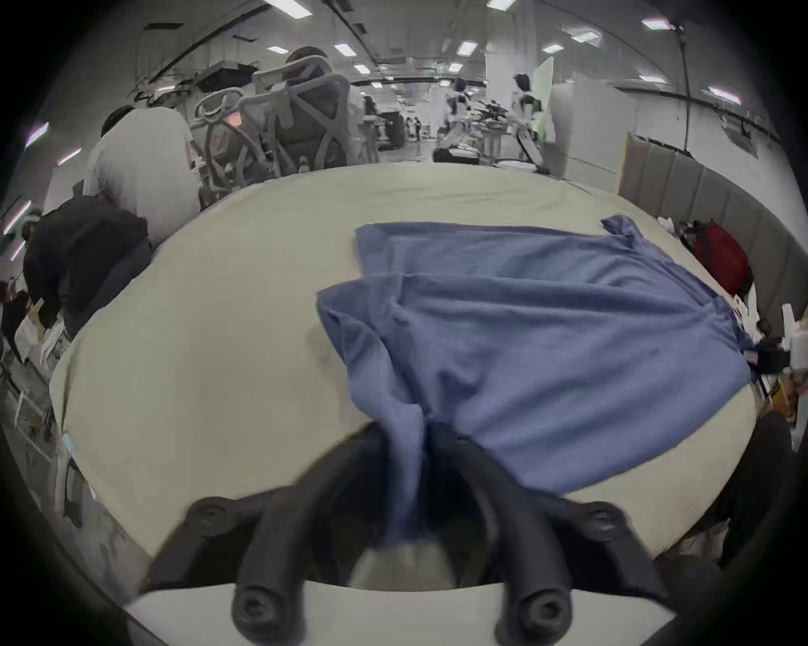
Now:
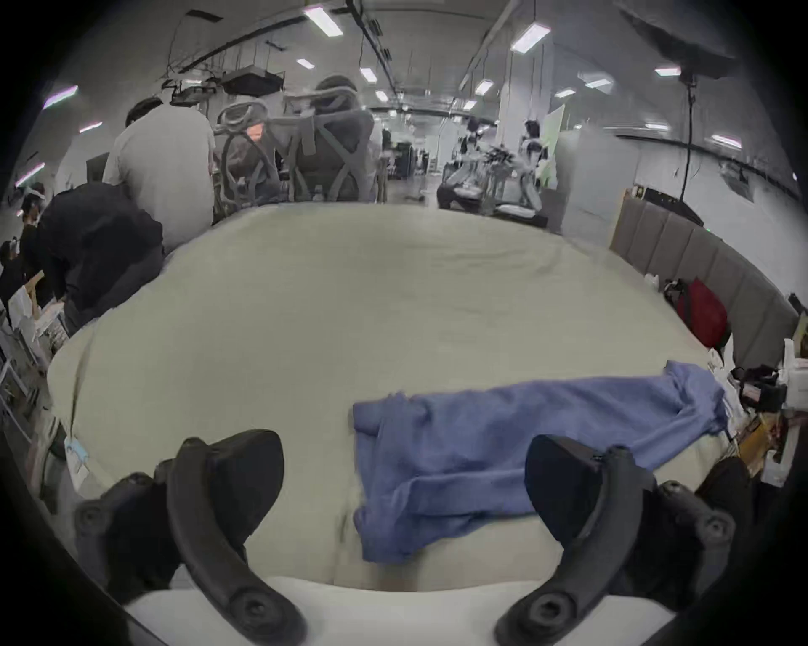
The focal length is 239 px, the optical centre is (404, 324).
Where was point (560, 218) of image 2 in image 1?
[562, 169]
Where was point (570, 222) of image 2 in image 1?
[572, 172]
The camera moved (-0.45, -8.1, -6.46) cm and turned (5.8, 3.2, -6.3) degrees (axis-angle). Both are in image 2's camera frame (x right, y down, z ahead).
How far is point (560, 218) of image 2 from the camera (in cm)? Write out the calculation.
Match in image 1: (562, 169)
Lens distortion: too large to triangulate
Estimated depth ≈ 264.2 cm
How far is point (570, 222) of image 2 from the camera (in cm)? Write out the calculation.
Match in image 1: (572, 172)
Lens distortion: too large to triangulate
Estimated depth ≈ 256.3 cm
